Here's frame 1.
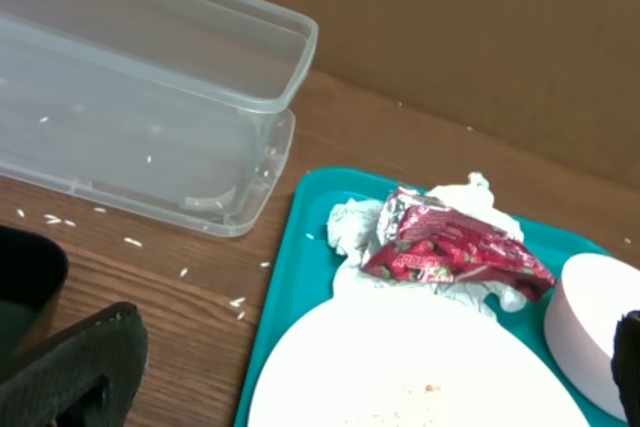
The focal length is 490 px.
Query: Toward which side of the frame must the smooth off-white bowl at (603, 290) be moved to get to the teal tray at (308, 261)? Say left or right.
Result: left
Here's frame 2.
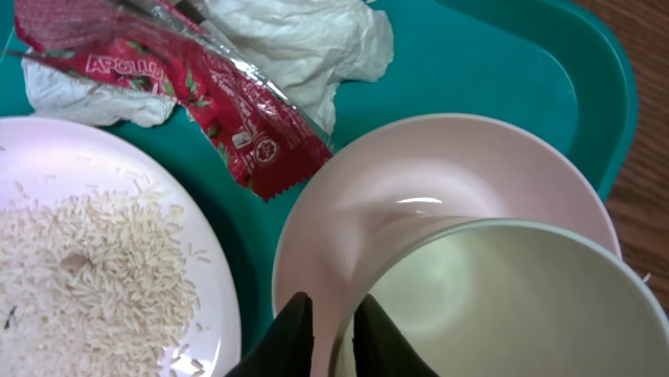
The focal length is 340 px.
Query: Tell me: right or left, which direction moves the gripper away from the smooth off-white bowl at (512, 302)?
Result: left
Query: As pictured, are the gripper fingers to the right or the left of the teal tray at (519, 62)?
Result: left
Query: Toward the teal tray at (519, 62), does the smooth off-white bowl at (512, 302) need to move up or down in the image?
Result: up
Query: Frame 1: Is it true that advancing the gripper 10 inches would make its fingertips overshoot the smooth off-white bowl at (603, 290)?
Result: yes
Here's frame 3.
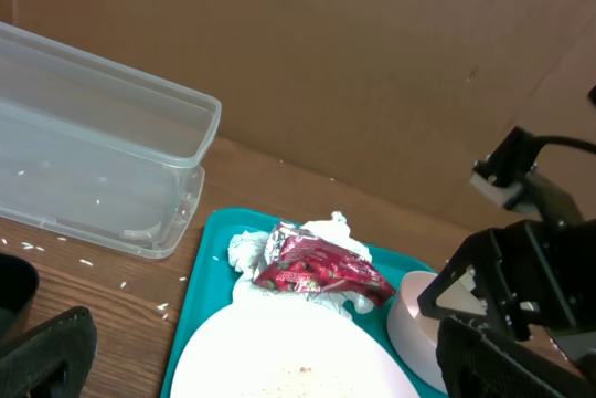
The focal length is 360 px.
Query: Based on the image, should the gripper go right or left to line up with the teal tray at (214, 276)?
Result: left
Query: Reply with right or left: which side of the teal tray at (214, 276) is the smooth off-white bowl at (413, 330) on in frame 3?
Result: right
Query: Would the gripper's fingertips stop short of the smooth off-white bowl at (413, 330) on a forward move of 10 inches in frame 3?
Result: no
